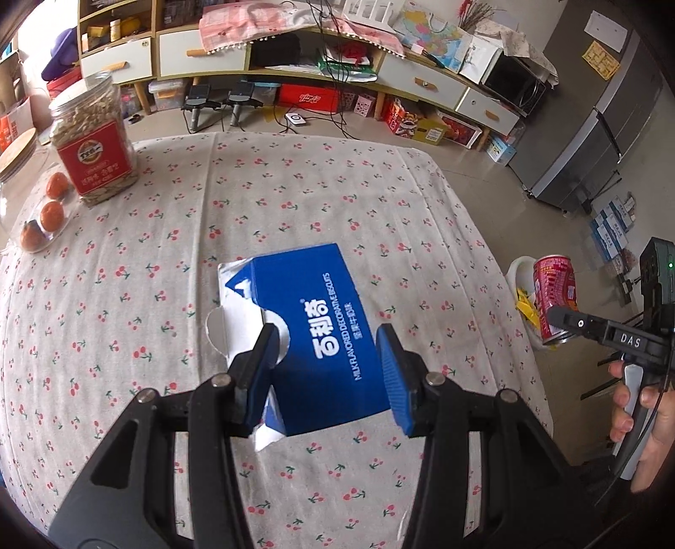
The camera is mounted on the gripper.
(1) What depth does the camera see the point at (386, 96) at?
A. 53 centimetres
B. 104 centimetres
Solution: B
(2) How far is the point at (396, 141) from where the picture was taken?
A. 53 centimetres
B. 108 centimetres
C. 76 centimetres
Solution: B
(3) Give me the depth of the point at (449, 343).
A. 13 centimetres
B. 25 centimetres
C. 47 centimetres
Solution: B
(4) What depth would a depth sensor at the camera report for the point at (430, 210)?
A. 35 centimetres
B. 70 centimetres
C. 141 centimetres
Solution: A
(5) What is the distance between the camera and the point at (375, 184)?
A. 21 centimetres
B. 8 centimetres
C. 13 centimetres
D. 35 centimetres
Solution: D
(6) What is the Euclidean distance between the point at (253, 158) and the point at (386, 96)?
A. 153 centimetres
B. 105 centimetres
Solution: B
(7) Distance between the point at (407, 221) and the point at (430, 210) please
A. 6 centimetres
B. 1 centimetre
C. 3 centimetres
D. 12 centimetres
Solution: A
